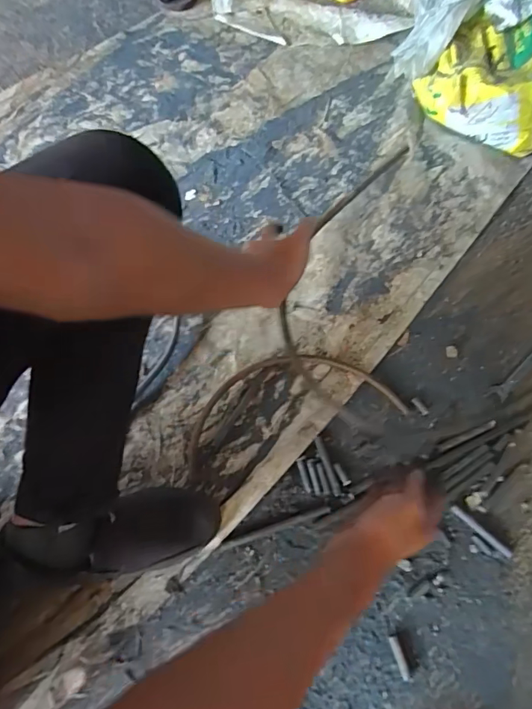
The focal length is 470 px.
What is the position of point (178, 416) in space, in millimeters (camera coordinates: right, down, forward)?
(-133, 94, 722)

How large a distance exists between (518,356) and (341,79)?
761 millimetres

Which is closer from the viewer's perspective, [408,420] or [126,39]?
[408,420]

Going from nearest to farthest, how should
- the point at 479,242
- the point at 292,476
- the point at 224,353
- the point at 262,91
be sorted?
the point at 292,476 < the point at 224,353 < the point at 479,242 < the point at 262,91

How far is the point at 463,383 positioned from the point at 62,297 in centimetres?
64.4

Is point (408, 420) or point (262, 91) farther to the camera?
point (262, 91)

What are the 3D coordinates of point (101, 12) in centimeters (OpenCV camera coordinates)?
(-42.0, -87.6, 117.5)

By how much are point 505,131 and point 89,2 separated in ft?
3.600

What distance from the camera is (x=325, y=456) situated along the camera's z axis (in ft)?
2.270

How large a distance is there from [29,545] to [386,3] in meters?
1.442

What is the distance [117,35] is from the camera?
43.64 inches

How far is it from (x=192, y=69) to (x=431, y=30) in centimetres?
54.0

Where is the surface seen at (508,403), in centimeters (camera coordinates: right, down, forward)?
(37.9, 7.5, 72.8)

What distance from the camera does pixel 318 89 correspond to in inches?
41.98

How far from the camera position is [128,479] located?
2.217 feet

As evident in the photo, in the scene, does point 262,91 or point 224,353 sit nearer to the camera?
point 224,353

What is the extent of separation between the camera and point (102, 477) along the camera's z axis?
1.710ft

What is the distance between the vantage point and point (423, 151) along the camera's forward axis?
0.982 meters

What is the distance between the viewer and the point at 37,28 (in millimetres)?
1137

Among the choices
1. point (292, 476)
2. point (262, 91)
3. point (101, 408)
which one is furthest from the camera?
point (262, 91)

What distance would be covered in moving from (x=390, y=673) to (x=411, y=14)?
1345 mm

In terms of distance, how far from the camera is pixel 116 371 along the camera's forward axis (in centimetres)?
50.4

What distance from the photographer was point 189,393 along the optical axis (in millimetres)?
742
